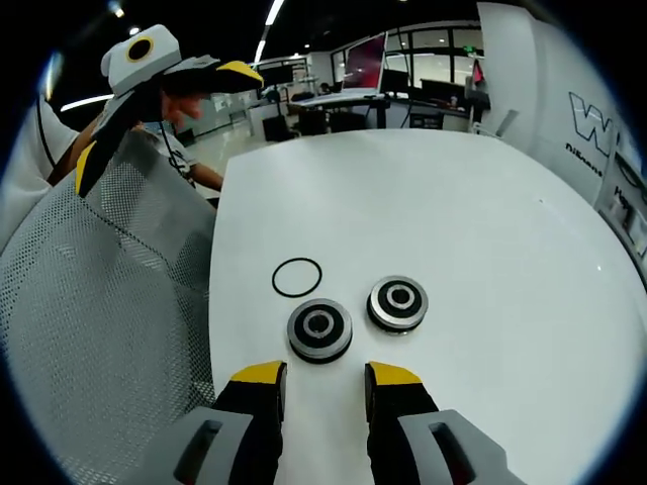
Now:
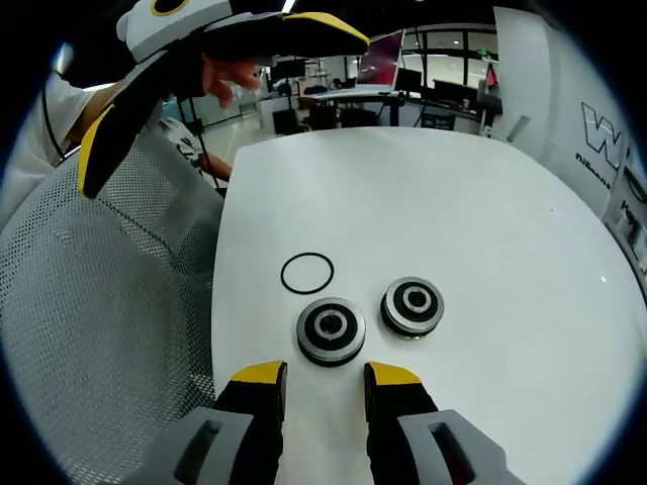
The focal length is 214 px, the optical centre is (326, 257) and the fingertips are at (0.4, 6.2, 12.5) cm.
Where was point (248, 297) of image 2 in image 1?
[242, 302]
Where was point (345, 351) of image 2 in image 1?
[333, 348]
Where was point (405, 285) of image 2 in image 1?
[389, 283]
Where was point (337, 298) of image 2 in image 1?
[324, 299]
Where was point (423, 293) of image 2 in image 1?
[406, 290]
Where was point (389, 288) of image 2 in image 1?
[374, 287]
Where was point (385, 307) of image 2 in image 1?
[370, 305]
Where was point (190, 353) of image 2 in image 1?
[190, 358]
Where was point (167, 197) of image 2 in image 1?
[161, 210]
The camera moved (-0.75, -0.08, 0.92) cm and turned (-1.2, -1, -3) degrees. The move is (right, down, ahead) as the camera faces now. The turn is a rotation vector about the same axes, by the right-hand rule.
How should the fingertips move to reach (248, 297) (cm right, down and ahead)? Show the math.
Match in image 1: (242, 302)
Lens distortion: small
Without the rotation = (242, 302) rotated by (1.2, 1, 3) degrees = (245, 293)
Shift in y = 293 − 297 = -4 px, too small to triangulate
Estimated depth ≈ 16.1 cm
Right of the camera ≈ -6.2 cm
Down from the camera ≈ 3.2 cm
From the fingertips = (right, down, depth) − fingertips = (-6.2, 3.2, 16.1) − (0.4, 6.2, 12.5) = (-6.6, -3.0, 3.6) cm
Between the fingers? no
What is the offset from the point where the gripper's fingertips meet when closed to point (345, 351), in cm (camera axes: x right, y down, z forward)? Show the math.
Match in image 1: (333, 348)
Lens distortion: too large to triangulate
Estimated depth ≈ 11.3 cm
Right of the camera ≈ 1.1 cm
Down from the camera ≈ 5.4 cm
From the fingertips = (right, down, depth) − fingertips = (1.1, 5.4, 11.3) − (0.4, 6.2, 12.5) = (0.7, -0.8, -1.2) cm
Between the fingers? yes
